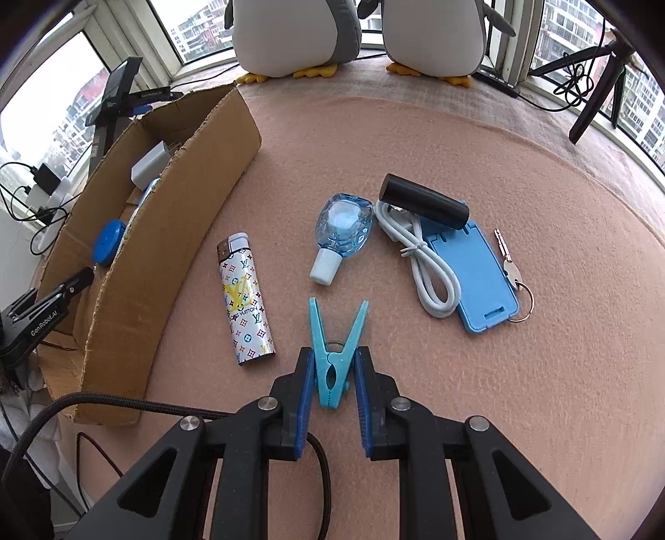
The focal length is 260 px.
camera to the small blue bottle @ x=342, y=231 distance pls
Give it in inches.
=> 5.4 in
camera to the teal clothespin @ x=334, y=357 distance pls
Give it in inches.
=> 4.5 in
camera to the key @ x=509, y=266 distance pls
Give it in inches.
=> 5.0 in
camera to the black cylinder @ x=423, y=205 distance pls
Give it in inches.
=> 5.0 in
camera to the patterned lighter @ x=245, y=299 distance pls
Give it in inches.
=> 5.5 in
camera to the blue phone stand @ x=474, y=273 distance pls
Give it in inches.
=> 5.1 in
